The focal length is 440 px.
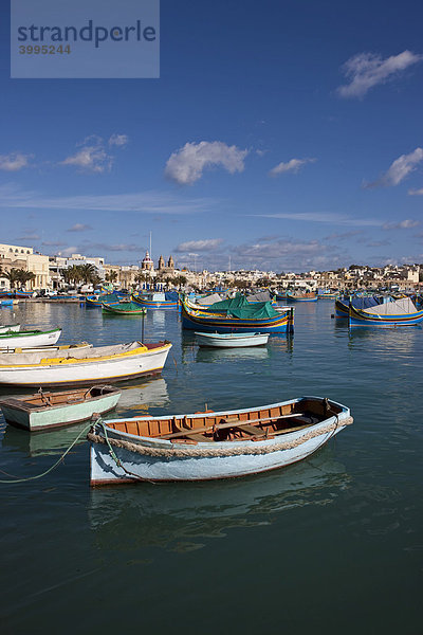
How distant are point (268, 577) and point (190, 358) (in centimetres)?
2355

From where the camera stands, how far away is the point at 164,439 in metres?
9.95

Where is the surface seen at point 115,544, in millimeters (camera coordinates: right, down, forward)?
(-1779, 4216, 8094)

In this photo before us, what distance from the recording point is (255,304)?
45.7m

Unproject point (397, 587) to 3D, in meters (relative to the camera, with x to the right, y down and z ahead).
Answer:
(3.01, 4.38, 7.07)

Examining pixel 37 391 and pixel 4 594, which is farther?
pixel 37 391

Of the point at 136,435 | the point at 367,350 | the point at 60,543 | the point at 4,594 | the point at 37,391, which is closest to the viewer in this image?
the point at 4,594

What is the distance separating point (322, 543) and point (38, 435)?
938 cm

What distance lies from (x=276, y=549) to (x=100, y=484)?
4251 mm

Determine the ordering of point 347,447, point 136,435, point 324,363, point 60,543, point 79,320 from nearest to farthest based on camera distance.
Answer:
1. point 60,543
2. point 136,435
3. point 347,447
4. point 324,363
5. point 79,320

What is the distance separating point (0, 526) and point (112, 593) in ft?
10.4

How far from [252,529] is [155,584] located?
2.35 metres

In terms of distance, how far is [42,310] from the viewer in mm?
77375

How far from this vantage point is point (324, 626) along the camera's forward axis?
6297 millimetres

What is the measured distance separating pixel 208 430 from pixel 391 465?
16.5 ft

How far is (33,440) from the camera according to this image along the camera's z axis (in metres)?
13.3

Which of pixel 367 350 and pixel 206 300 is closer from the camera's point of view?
pixel 367 350

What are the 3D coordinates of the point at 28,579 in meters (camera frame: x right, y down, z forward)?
(-3.01, 4.29, 7.14)

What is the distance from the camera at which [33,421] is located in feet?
44.9

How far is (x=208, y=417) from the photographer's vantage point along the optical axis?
12086mm

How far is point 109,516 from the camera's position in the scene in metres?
8.95

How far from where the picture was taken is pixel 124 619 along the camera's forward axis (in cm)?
635

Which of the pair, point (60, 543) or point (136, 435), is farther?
point (136, 435)
